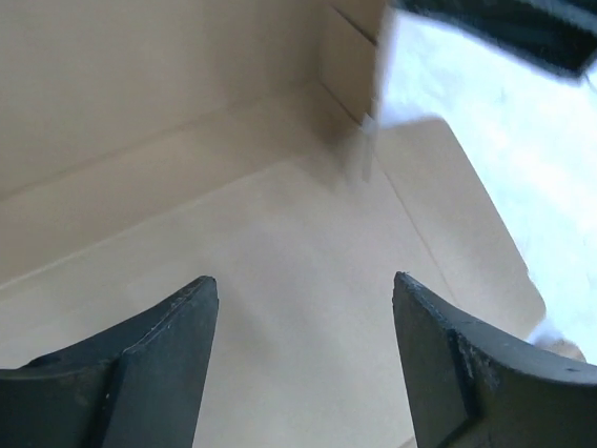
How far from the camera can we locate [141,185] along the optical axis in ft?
0.83

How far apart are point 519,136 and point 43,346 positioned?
1.183ft

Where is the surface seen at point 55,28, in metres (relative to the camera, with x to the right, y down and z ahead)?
(-0.110, -0.088, 0.186)

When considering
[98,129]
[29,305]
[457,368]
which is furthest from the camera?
[98,129]

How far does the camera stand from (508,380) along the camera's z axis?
0.206 feet

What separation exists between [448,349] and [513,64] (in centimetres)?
34.7

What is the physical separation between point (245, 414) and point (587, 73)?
0.23 m

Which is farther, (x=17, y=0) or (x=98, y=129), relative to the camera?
(x=98, y=129)

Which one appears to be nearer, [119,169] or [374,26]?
[374,26]

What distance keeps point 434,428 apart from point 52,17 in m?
0.22

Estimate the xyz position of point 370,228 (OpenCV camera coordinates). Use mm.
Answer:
(48, 3, 276)

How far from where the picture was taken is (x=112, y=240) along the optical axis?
240mm

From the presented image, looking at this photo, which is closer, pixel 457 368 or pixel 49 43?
pixel 457 368

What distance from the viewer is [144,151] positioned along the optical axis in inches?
10.26

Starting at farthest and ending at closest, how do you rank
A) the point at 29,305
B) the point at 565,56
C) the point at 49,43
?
the point at 29,305 → the point at 49,43 → the point at 565,56

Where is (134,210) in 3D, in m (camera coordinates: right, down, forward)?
(-0.099, -0.008, 0.248)

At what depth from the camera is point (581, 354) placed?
0.899ft

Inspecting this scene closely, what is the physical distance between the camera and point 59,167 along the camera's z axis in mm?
244

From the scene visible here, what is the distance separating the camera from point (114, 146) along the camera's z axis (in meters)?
0.26

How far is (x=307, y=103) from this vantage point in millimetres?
297

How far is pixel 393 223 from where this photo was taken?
281 mm

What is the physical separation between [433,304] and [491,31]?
0.389 ft

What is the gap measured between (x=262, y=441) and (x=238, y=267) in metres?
0.10
